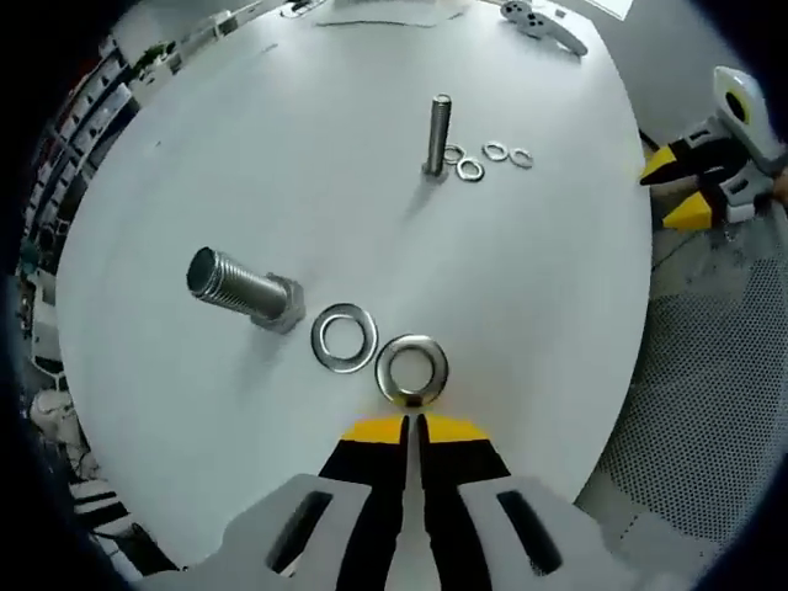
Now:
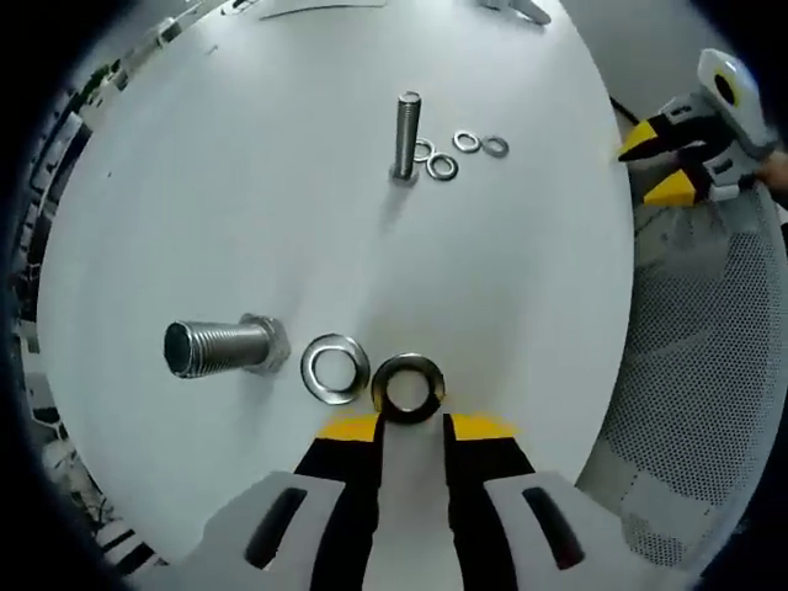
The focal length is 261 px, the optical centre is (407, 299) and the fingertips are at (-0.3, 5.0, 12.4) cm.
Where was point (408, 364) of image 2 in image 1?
[417, 345]
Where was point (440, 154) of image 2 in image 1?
[470, 159]
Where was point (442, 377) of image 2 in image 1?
[446, 364]
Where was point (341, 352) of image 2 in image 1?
[353, 322]
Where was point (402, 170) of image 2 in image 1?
[432, 166]
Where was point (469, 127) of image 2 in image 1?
[499, 139]
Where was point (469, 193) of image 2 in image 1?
[494, 197]
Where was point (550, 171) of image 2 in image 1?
[573, 186]
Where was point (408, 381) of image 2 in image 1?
[413, 362]
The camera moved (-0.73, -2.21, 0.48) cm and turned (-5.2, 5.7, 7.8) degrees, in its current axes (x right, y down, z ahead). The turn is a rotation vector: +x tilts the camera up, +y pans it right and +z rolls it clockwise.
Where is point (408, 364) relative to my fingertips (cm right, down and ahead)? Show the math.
Same point in image 1: (417, 345)
Lens distortion: small
With the camera's turn undone = (417, 345) rotated by (5.2, -5.7, -7.8) degrees = (396, 321)
Parallax in y = 321 - 364 = -43 px
Pixels from centre = 321 - 299 = 22 px
Depth = (focal length * move down - pixels from centre * move ahead) / parallax = (261 * (-2.21) - 22 * 0.48) / (-43) = (-576.81 - 10.56) / (-43) = -587.37 / (-43) = 13.7 cm
Right of the camera = (x - centre x) * depth / focal length = (408 - 407) * 13.7 / 261 = 0.1 cm
Down from the camera = (y - centre y) * depth / focal length = (364 - 299) * 13.7 / 261 = 3.4 cm
Offset = (right, down, depth) - fingertips = (0.1, 3.4, 13.7) - (-0.3, 5.0, 12.4) = (0.4, -1.6, 1.3) cm
Between the fingers? maybe
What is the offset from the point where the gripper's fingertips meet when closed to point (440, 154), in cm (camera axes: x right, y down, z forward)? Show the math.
Same point in image 1: (470, 159)
Lens distortion: too large to triangulate
Estimated depth ~ 14.5 cm
Right of the camera ~ 2.1 cm
Down from the camera ~ -9.1 cm
Offset = (right, down, depth) - fingertips = (2.1, -9.1, 14.5) - (-0.3, 5.0, 12.4) = (2.4, -14.1, 2.1) cm
Between the fingers? no
